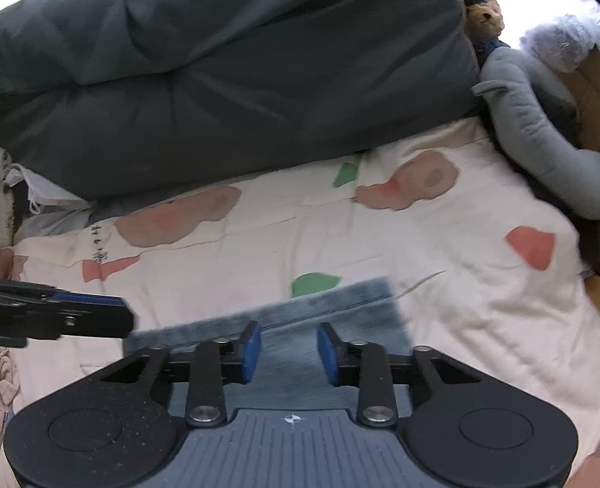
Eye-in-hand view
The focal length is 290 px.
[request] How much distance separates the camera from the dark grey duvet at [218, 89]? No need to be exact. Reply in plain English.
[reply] Estimated at 366 mm.
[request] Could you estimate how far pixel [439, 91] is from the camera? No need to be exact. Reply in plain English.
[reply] It's 348 mm away.
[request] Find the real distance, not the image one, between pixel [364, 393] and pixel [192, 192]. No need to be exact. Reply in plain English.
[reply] Estimated: 447 mm.
